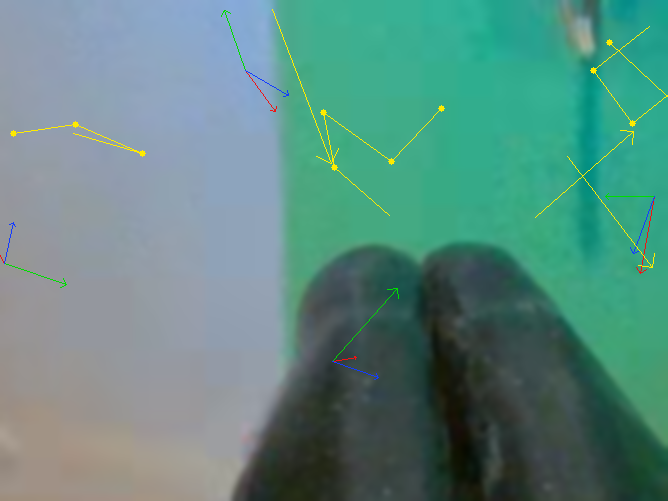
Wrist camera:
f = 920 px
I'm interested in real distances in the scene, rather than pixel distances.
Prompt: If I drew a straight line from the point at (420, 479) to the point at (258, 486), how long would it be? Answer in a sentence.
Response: As the crow flies, the point at (420, 479) to the point at (258, 486) is 1.1cm.

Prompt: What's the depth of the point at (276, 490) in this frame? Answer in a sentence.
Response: The camera sees the point at (276, 490) at a depth of 6.2cm.

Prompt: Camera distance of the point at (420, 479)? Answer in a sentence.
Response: In camera coordinates, the point at (420, 479) has a depth of 6.1cm.

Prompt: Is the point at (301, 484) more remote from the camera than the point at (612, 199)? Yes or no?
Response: No

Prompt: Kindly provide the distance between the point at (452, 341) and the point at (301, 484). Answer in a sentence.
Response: The point at (452, 341) and the point at (301, 484) are 2.0cm apart.

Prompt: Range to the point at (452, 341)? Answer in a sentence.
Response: The distance from the camera to the point at (452, 341) is 7.5cm.

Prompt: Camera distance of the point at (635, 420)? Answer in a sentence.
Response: Along the camera's viewing axis, the point at (635, 420) is 6.8cm out.

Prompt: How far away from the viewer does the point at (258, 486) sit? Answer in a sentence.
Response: Seen from the camera, the point at (258, 486) lies at a depth of 6.4cm.

